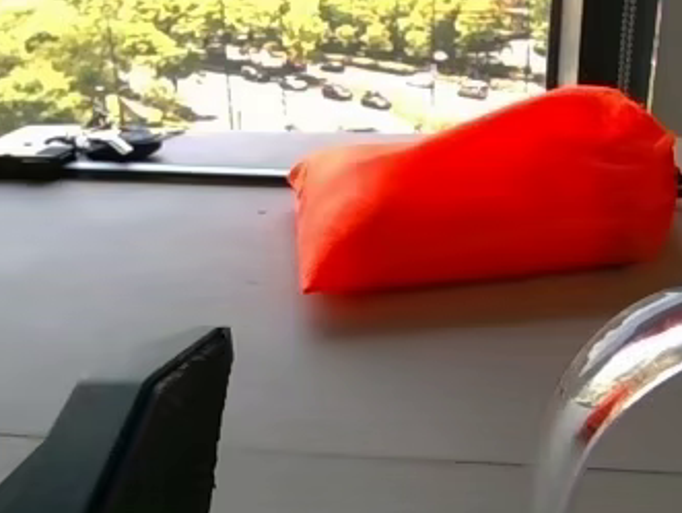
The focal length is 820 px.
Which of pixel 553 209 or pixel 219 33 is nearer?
pixel 553 209

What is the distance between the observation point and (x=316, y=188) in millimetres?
398

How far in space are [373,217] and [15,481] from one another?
297 millimetres

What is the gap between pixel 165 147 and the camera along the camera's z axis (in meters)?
0.693

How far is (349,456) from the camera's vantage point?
254mm

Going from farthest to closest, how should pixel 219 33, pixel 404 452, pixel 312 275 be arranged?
pixel 219 33
pixel 312 275
pixel 404 452

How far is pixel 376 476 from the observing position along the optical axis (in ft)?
0.797

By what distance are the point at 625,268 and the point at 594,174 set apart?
0.214 feet

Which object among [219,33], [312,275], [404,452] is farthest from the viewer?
[219,33]

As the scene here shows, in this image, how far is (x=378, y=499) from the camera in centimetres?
23.1

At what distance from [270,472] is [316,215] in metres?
0.154

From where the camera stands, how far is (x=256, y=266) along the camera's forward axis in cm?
43.7

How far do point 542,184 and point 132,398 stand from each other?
1.072 feet

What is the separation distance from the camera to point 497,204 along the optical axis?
0.375 m

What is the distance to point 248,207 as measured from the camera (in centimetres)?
55.3

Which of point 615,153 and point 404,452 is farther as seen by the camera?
point 615,153

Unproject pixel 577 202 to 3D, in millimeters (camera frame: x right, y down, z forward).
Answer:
(112, -25, 381)

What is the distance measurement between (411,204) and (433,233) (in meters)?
0.017

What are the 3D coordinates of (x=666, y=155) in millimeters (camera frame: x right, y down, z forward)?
(162, -50, 397)

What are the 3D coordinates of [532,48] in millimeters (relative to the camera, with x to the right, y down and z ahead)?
(291, -314, 1231)

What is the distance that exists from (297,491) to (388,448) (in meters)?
0.035

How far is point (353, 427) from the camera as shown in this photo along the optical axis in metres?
0.271
